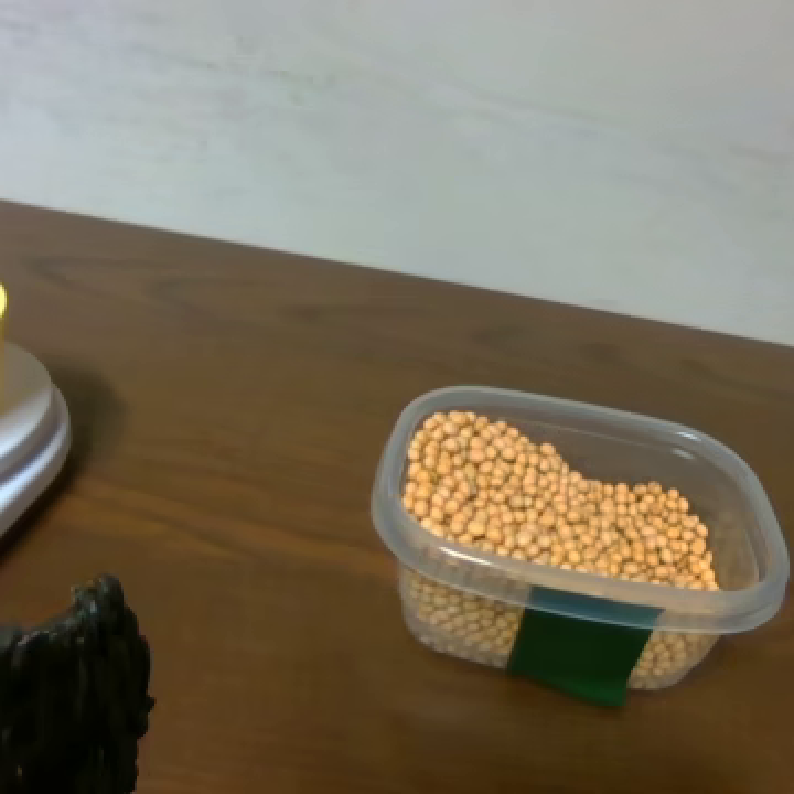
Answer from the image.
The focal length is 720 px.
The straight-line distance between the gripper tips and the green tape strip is 0.185 m.
